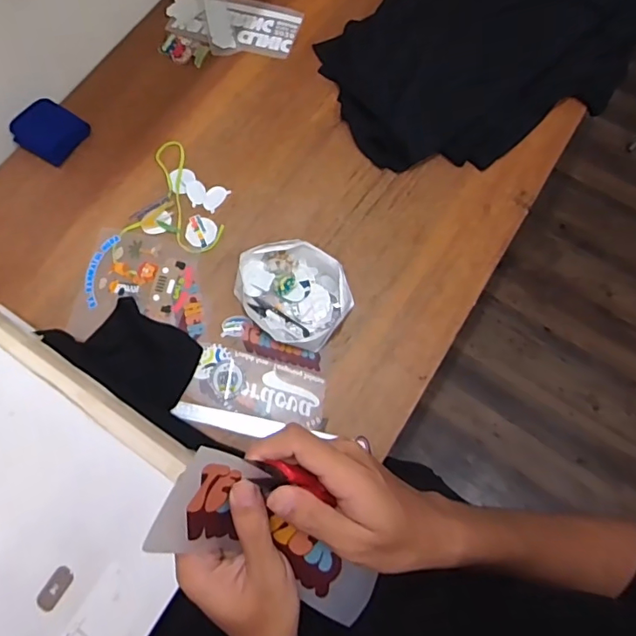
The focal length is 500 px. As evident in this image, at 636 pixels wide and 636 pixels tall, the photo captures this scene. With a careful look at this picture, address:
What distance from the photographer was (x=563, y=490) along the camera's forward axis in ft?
5.304

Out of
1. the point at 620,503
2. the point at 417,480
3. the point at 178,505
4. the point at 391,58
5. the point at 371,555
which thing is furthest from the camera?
the point at 620,503

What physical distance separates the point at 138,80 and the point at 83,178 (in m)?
0.244

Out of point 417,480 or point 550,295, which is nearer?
point 417,480

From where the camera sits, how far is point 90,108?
3.151 feet

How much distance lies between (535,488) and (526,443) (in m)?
0.131

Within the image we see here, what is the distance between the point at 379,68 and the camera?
97.1 cm

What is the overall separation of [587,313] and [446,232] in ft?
3.531

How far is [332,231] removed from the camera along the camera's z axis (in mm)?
919

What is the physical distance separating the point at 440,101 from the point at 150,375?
2.409 ft

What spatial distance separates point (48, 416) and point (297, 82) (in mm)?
787

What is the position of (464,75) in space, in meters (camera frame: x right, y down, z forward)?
(0.281, -0.471, 0.969)

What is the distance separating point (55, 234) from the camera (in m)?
0.897

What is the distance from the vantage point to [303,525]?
29.4 centimetres

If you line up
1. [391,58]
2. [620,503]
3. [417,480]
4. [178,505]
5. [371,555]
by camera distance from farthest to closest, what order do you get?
[620,503] > [391,58] > [417,480] > [371,555] > [178,505]

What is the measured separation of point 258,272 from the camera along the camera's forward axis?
870mm

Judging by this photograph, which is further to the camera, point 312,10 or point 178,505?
point 312,10

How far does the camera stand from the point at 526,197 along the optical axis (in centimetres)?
95.4

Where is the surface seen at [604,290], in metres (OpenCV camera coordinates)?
(0.947, -0.100, 1.771)

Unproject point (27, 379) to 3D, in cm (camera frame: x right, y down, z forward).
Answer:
(-38.7, 8.1, 63.9)

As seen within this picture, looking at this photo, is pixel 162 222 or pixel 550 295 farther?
pixel 550 295

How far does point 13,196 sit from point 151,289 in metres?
0.360

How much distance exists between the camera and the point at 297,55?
1027 millimetres
